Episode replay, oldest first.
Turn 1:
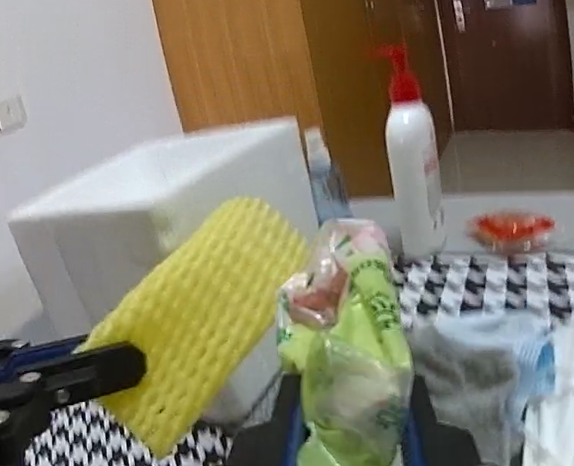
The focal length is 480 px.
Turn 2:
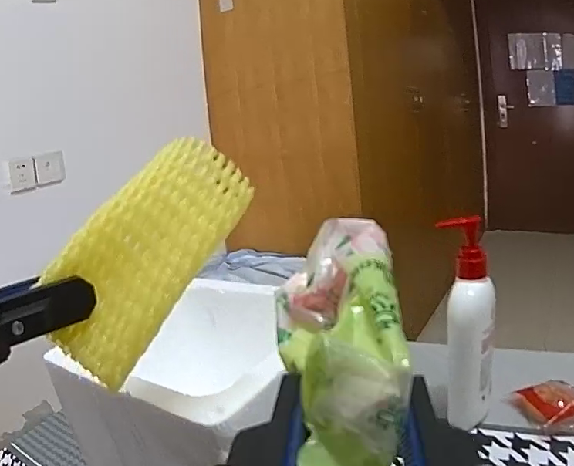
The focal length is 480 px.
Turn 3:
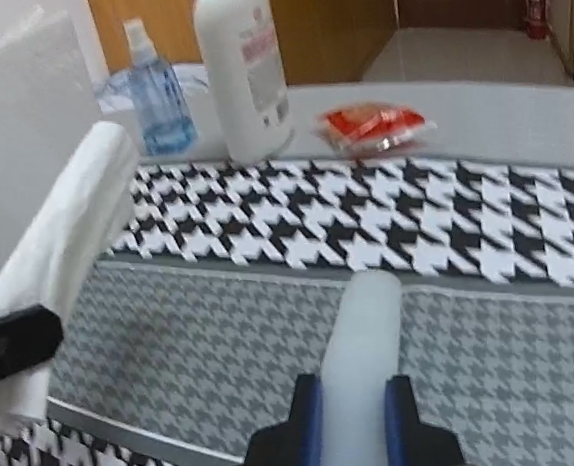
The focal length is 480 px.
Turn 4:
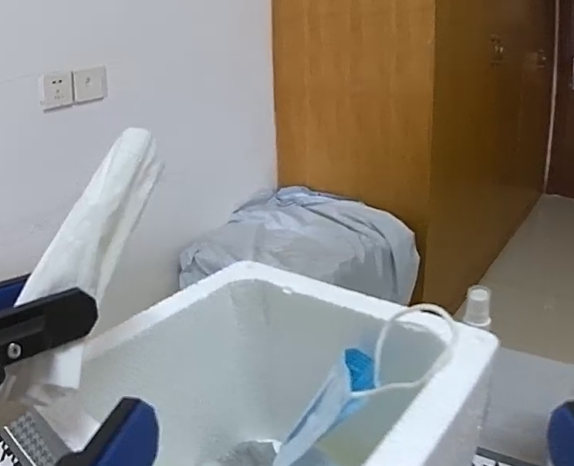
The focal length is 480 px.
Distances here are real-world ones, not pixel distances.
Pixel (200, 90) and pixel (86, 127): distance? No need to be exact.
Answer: 0.4 m
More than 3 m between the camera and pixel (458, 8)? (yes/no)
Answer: no
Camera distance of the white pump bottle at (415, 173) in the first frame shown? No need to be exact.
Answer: 0.4 m
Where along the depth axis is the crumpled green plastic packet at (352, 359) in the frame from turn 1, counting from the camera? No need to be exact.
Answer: 0.1 m
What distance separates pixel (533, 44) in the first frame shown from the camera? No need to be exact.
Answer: 3.2 m
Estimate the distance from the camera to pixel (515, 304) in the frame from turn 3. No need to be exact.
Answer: 0.2 m
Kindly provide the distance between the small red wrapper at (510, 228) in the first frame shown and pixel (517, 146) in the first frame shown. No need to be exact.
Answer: 3.1 m
